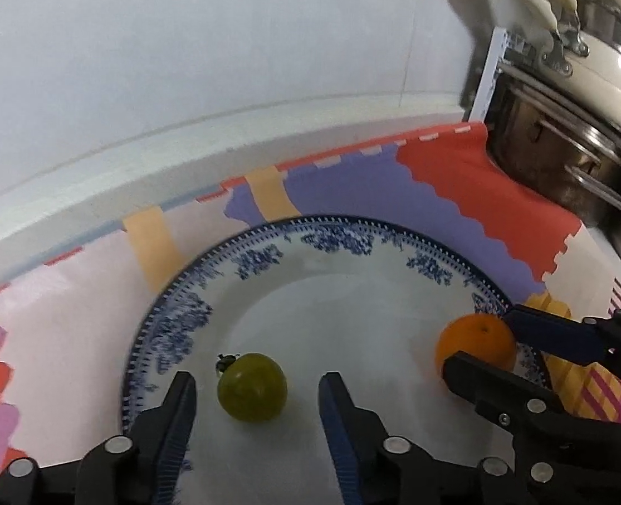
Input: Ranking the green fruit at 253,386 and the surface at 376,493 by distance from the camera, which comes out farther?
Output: green fruit at 253,386
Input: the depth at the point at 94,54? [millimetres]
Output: 129
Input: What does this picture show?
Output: Black gripper fingers reach over a blue-and-white plate holding a small round green fruit and an orange one, on a colourful cloth with metal pots nearby.
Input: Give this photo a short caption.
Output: Gripper reaching over a patterned plate
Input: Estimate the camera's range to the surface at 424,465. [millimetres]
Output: 68
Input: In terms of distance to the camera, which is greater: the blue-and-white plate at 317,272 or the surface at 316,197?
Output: surface at 316,197
